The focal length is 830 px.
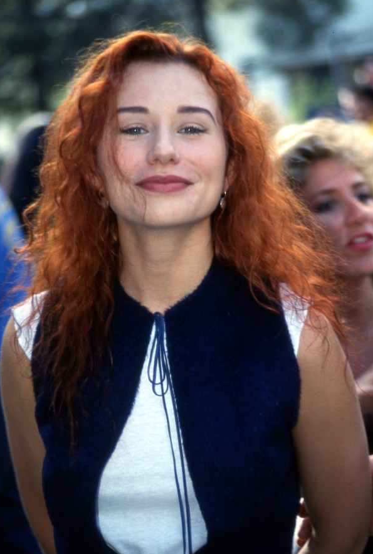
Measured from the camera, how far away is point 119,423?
1.88 metres

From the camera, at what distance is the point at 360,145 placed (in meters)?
2.62

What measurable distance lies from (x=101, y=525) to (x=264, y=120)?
116cm

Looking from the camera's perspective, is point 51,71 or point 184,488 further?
point 51,71

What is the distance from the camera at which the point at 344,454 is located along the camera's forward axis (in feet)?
6.22

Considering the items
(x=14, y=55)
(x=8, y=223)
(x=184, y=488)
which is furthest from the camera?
(x=14, y=55)

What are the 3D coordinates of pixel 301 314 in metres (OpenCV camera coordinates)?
(0.26, 0.08, 1.91)

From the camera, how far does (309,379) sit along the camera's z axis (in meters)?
1.85

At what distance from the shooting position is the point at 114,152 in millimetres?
1934

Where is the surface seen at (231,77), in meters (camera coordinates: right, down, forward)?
(0.11, -0.49, 2.04)

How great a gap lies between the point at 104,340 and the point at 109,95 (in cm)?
57

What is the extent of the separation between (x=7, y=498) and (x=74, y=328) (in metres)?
1.35

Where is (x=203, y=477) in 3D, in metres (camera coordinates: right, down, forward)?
(0.04, 0.44, 1.81)

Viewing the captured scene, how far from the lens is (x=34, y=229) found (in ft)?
7.36

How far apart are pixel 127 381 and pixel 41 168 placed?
682mm

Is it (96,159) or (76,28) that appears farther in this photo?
(76,28)

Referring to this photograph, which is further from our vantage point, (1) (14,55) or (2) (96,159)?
(1) (14,55)

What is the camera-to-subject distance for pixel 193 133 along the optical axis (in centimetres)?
194

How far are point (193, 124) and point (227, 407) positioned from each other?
0.65 metres

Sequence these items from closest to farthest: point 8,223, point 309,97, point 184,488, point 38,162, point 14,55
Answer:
point 184,488
point 8,223
point 38,162
point 14,55
point 309,97

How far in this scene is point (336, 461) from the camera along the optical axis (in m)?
1.90

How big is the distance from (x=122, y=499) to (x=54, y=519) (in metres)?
0.18

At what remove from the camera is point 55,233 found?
7.09 feet
